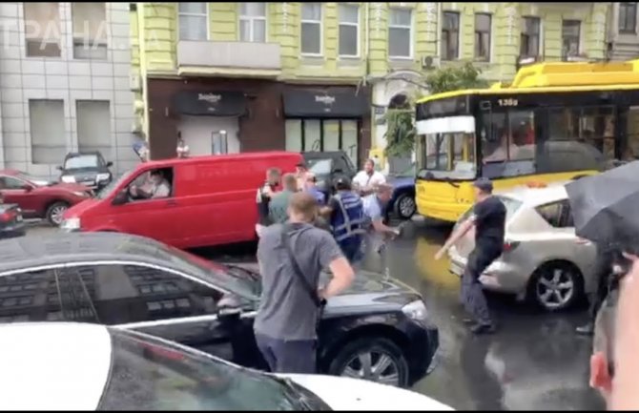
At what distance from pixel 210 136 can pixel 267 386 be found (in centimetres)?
2173

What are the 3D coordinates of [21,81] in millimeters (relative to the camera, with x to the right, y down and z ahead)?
(-10942, -4587, 24203)

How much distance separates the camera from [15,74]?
79.0ft

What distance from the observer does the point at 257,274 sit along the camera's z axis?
578 centimetres

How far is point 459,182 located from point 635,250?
758 centimetres

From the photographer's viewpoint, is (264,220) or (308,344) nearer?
(308,344)

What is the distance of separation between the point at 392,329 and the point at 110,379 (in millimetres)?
2889

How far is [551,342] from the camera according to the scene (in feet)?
21.6

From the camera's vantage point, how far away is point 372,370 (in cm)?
493

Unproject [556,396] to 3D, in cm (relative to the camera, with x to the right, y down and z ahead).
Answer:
(65, 52, 181)

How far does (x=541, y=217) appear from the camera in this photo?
7.80 meters

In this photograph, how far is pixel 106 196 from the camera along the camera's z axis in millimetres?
10625

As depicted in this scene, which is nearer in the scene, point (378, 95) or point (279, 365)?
point (279, 365)

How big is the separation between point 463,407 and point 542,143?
9927mm

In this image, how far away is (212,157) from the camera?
11266mm

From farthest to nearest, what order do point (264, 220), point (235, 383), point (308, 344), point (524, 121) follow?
point (524, 121) → point (264, 220) → point (308, 344) → point (235, 383)

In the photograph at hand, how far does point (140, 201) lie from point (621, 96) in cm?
850

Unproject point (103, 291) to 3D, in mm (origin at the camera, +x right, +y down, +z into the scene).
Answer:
(-1463, 575, 4465)

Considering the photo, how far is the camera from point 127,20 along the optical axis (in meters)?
25.3

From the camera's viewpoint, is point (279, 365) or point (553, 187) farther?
point (553, 187)

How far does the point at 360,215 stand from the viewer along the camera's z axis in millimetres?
8047

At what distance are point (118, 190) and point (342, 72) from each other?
15.6 meters

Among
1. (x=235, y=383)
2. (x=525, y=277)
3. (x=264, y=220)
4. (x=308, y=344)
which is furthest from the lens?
(x=264, y=220)
